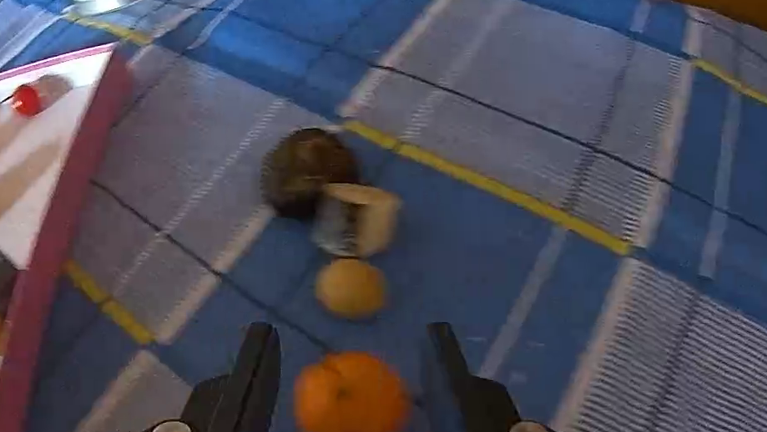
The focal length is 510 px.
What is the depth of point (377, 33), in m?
0.325
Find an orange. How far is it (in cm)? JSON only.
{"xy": [352, 404], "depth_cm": 16.9}
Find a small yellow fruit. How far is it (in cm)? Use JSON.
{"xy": [350, 287], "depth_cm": 21.2}
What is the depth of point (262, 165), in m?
0.278
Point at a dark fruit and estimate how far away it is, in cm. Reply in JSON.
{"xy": [308, 172], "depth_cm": 24.2}
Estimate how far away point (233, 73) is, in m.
0.321
